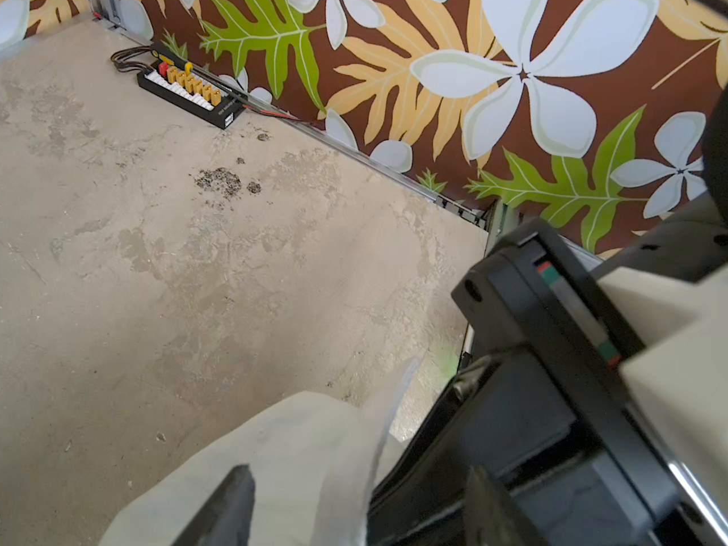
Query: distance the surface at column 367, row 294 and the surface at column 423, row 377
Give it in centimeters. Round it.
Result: approx. 11 centimeters
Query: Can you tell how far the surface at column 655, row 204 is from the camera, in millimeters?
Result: approx. 537 millimeters
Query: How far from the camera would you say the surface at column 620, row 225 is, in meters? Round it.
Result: approx. 0.58 meters
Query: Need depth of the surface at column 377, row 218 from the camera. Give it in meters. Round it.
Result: approx. 0.55 meters
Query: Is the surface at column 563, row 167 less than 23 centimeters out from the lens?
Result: no
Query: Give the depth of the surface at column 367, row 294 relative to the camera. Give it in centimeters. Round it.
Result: approx. 48 centimeters
